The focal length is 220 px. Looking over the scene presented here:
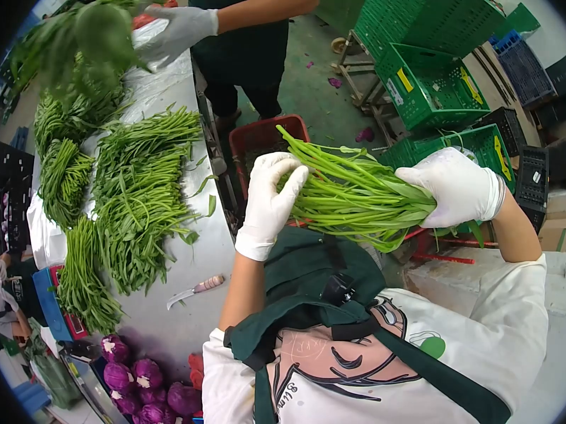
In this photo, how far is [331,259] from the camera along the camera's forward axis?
17.54 inches

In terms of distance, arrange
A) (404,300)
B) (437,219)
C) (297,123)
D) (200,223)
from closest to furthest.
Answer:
1. (437,219)
2. (404,300)
3. (200,223)
4. (297,123)

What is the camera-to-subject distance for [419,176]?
19.2 centimetres

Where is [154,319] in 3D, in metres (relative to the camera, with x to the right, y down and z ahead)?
(-0.412, 0.337, 0.537)

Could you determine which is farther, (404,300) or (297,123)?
(297,123)

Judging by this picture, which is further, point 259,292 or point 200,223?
point 200,223

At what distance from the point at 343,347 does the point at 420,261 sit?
55.76 inches

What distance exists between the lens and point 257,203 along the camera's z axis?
27.0cm

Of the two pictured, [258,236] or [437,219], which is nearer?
[437,219]

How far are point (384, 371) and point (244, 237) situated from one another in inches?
9.21

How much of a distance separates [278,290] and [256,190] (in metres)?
0.27

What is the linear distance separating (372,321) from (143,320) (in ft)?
2.26

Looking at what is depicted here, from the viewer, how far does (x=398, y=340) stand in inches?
7.20

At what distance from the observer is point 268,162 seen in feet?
0.96

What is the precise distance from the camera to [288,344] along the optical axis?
0.23 m

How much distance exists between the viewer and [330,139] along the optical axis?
1.40 meters

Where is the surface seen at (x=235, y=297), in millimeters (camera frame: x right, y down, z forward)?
(-70, 125, 298)

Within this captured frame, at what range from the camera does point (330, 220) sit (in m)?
0.28

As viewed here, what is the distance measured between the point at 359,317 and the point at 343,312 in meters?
0.02

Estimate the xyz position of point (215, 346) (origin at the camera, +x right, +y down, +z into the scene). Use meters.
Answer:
(-0.112, 0.218, 0.293)

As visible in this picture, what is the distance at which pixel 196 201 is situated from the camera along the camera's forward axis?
0.55 meters

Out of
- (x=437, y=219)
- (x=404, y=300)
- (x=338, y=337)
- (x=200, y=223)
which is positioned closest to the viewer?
(x=437, y=219)

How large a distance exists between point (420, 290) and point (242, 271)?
1376mm
